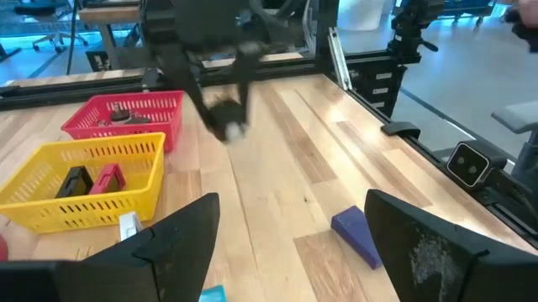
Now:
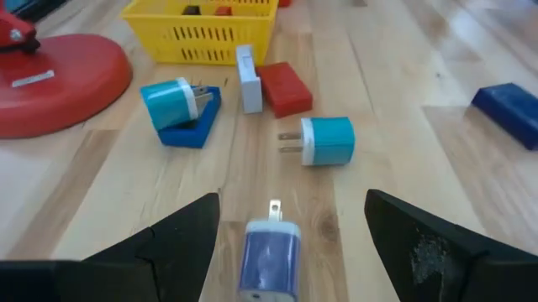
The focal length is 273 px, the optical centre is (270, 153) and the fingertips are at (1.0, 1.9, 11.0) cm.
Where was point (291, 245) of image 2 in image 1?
out of view
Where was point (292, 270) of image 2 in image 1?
out of view
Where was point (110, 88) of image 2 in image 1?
out of view
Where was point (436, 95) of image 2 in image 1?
[305, 222]
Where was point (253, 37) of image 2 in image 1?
[137, 203]
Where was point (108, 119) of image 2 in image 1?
out of view
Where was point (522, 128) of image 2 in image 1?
[364, 252]
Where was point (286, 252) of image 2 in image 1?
out of view
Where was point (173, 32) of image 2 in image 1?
[54, 210]
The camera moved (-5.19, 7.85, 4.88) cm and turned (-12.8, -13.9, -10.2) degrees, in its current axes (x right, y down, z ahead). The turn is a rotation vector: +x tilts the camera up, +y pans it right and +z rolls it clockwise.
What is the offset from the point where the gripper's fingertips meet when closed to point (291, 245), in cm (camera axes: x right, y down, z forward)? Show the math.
In image 1: out of view, so can't triangulate
Estimated depth ≈ 13.5 cm
Right of the camera = (x - centre x) × depth / focal length = (291 - 270) × 13.5 / 273 = 1.0 cm
Down from the camera = (y - centre y) × depth / focal length = (245 - 153) × 13.5 / 273 = 4.5 cm
From the fingertips = (right, down, depth) - fingertips = (1.0, 4.5, 13.5) - (1.0, 1.9, 11.0) = (0.0, 2.6, 2.5) cm
If I closed now, would that point be between the fingertips? no
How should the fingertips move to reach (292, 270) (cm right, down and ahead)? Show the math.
In image 1: out of view, so can't triangulate
Estimated depth ≈ 12.9 cm
Right of the camera = (x - centre x) × depth / focal length = (292 - 270) × 12.9 / 273 = 1.0 cm
Down from the camera = (y - centre y) × depth / focal length = (270 - 153) × 12.9 / 273 = 5.5 cm
From the fingertips = (right, down, depth) - fingertips = (1.0, 5.5, 12.9) - (1.0, 1.9, 11.0) = (0.0, 3.6, 1.9) cm
If I closed now, would that point be between the fingertips? no
